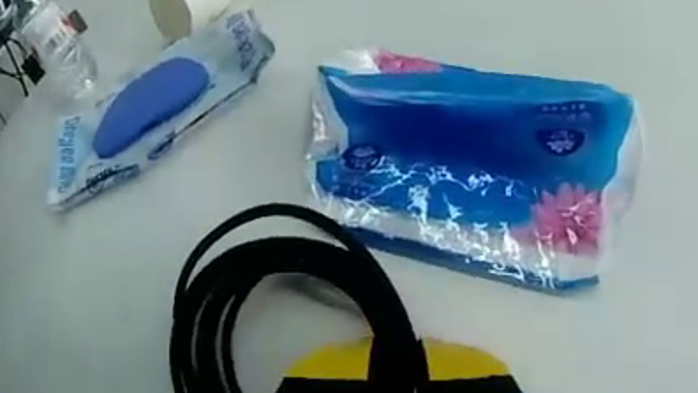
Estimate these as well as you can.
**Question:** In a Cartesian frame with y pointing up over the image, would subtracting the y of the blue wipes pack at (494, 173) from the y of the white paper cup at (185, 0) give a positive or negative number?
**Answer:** Positive.

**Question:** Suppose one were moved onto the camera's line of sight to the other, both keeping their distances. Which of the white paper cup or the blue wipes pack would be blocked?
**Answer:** The white paper cup.

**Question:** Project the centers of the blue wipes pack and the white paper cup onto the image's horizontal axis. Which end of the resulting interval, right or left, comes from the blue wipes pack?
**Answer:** Right.

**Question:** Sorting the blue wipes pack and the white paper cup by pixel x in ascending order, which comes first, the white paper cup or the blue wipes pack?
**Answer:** The white paper cup.

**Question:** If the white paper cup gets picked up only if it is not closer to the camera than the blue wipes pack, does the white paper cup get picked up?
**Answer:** Yes.

